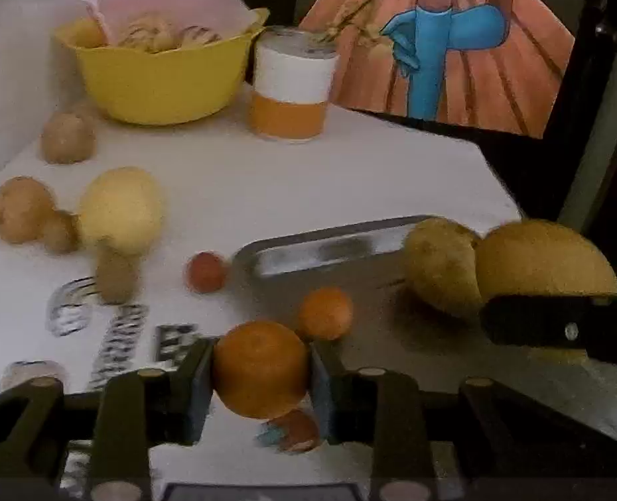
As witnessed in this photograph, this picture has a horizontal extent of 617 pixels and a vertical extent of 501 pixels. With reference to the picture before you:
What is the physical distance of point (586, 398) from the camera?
0.254 metres

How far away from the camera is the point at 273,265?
0.313 m

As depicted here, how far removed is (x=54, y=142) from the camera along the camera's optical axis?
1.209 ft

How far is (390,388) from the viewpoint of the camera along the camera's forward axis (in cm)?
9.9

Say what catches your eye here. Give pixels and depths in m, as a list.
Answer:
- metal tray [322,245]: 0.332 m
- yellow-brown fruit [441,265]: 0.286 m

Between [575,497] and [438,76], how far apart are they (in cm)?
91.2

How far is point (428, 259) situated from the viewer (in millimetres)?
290

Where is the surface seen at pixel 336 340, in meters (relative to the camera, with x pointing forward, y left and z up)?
(0.266, -0.016, -0.049)

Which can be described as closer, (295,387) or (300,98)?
(295,387)

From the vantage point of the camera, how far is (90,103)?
0.489 meters

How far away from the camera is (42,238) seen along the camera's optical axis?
27.9cm

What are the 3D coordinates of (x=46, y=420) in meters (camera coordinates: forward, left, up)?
(0.078, 0.048, -0.032)

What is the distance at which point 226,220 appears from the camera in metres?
0.356

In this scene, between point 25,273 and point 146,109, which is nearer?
point 25,273

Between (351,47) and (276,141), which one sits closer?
(276,141)

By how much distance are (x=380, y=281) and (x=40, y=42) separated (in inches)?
14.68

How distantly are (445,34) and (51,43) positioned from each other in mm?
679

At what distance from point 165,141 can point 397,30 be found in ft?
1.779
